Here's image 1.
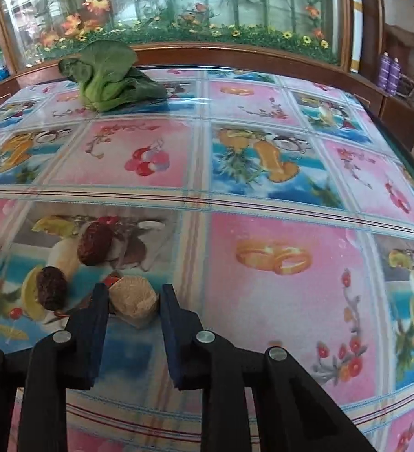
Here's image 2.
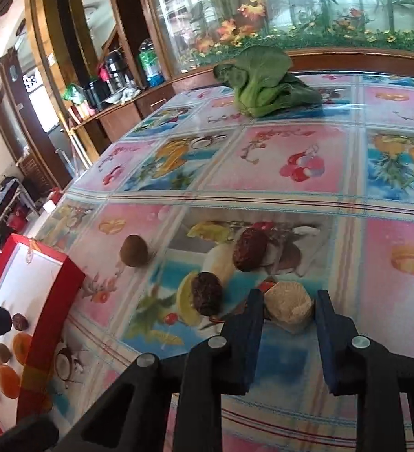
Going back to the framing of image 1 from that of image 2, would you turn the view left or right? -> right
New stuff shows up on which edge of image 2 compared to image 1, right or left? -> left
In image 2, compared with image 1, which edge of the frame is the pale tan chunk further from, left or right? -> left
